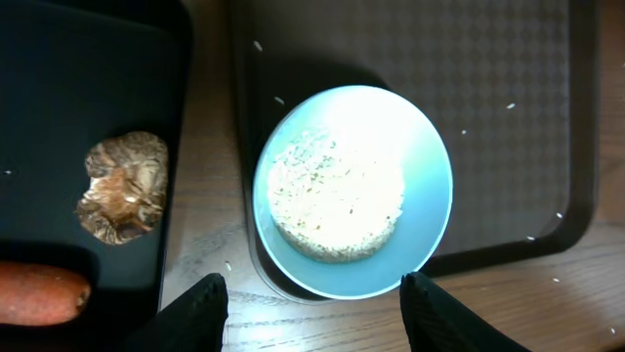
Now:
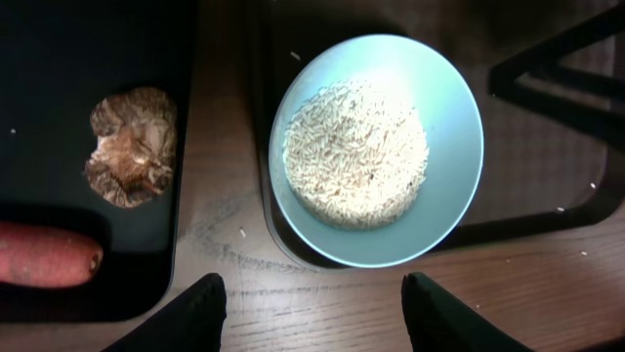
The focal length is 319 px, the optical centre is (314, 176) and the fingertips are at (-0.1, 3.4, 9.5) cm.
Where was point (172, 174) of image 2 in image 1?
[161, 212]
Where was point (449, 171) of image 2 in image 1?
[423, 205]
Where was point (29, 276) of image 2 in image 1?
[16, 314]
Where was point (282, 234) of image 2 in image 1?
[266, 267]
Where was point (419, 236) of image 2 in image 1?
[397, 266]
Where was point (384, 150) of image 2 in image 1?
[362, 186]
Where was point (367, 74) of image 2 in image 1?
[346, 120]
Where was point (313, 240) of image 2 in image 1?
[296, 273]
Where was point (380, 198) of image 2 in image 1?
[359, 231]
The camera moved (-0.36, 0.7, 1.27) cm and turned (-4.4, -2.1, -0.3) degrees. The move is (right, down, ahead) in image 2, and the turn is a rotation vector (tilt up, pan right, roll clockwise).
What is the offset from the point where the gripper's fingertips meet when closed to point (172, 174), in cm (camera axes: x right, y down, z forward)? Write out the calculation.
Match in image 1: (161, 212)
Lens distortion: small, but the point shifts too little to triangulate reliably
Depth ≈ 16.1 cm
Right of the camera = (x − centre x) × depth ÷ focal length = (172 − 314) × 16.1 ÷ 319 = -7.2 cm
Down from the camera = (y − centre y) × depth ÷ focal length = (174 − 176) × 16.1 ÷ 319 = -0.1 cm
Offset = (right, down, depth) − fingertips = (-7.2, -0.1, 16.1) − (-0.1, 3.4, 9.5) = (-7.1, -3.5, 6.6) cm
Would the fingertips close on that exact spot? no
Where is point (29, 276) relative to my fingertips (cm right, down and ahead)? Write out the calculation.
Match in image 1: (16, 314)
Lens distortion: small
Without the rotation = (16, 314) rotated by (4.4, 2.1, 0.3) degrees = (45, 281)
Disparity in x = 45 − 29 = 16 px
Pixels from centre = 45 − 314 = -269 px
Depth = (focal length × move right − pixels from centre × move ahead) ÷ disparity = (319 × (-0.36) − (-269) × 1.27) ÷ 16 = (-114.84 − (-341.63)) ÷ 16 = 226.79 ÷ 16 = 14.2 cm
Right of the camera ≈ -12.9 cm
Down from the camera ≈ 4.5 cm
Offset = (right, down, depth) − fingertips = (-12.9, 4.5, 14.2) − (-0.1, 3.4, 9.5) = (-12.8, 1.1, 4.7) cm
Would the fingertips close on that exact spot? no
